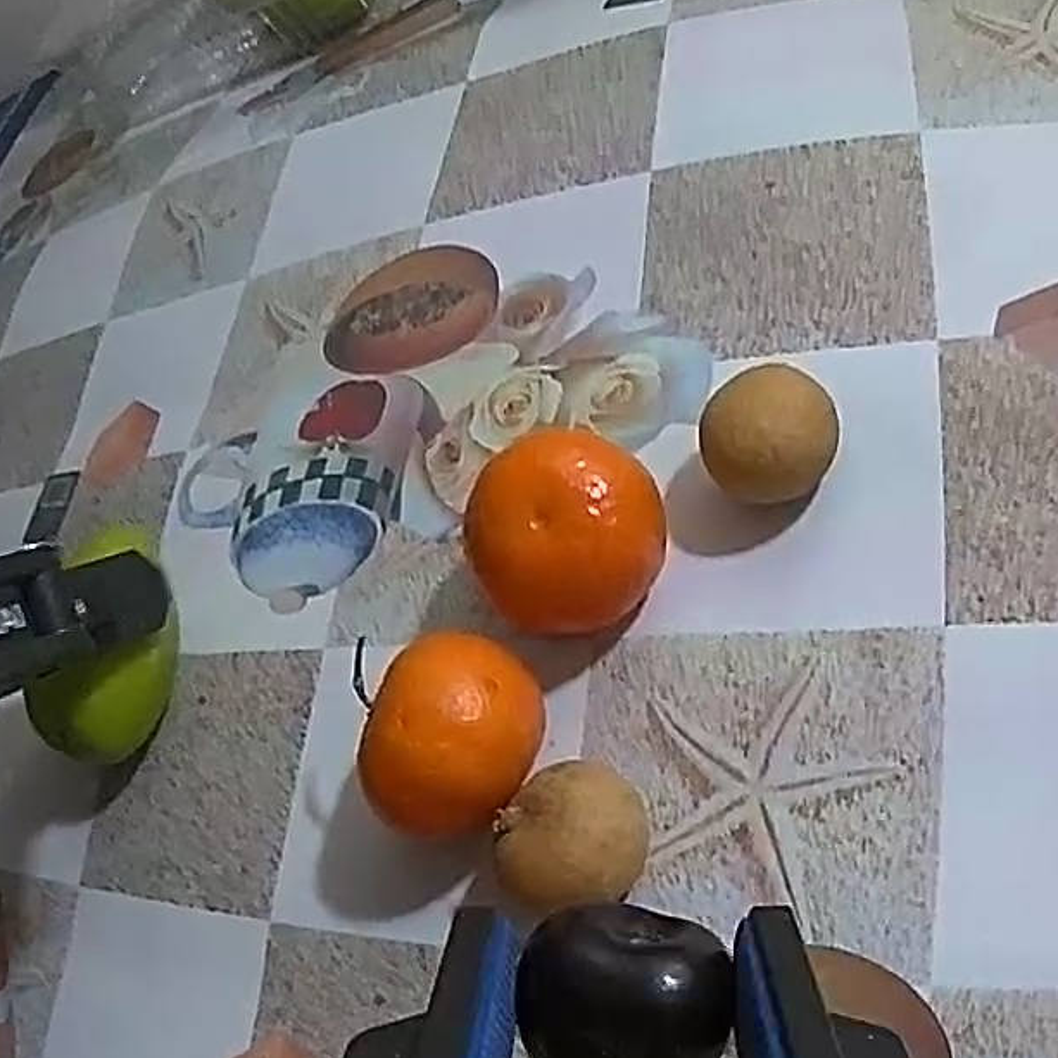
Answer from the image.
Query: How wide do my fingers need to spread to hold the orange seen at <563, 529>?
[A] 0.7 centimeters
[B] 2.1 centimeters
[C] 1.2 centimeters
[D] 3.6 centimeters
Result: [D]
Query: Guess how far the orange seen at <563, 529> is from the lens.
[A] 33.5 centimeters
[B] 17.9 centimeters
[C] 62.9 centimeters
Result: [B]
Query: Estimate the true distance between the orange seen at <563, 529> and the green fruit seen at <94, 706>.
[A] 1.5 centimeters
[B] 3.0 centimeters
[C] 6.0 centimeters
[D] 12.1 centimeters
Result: [D]
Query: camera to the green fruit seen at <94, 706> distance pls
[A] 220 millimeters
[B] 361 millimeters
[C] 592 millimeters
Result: [A]
